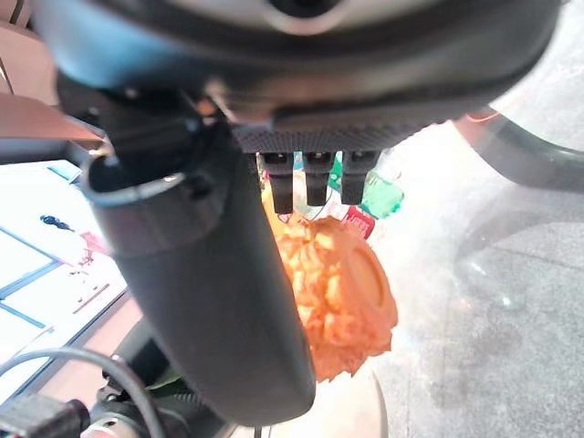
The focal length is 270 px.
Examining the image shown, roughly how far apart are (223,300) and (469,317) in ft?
2.03

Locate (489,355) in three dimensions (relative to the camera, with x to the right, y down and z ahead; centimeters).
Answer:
(34.4, 22.4, 47.3)

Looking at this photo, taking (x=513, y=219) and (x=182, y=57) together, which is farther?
(x=513, y=219)

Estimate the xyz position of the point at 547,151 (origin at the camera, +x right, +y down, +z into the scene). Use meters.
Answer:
(0.446, -0.130, 0.472)

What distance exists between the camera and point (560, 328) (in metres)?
0.41

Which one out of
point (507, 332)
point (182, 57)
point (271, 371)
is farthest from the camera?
point (507, 332)

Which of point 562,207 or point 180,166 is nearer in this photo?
point 180,166

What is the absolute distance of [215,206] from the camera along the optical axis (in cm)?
5.2

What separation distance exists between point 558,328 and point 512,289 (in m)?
0.10

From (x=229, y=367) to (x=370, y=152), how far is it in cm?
8.6

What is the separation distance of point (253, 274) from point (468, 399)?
1.900 ft

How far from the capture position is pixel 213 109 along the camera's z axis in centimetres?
5.1

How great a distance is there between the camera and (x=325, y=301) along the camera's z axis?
11.7cm

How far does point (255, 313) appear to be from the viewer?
70mm

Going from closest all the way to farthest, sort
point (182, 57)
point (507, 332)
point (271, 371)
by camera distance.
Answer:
point (182, 57) < point (271, 371) < point (507, 332)

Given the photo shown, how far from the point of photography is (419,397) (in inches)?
21.35

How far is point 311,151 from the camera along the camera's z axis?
76 millimetres

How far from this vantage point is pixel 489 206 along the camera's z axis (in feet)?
2.04

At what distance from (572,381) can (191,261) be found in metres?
0.55

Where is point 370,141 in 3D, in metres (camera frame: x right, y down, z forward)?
(0.020, -0.022, 0.070)

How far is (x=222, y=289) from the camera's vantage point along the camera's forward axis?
0.200ft

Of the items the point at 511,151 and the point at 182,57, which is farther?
the point at 511,151

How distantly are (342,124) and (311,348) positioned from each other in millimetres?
91
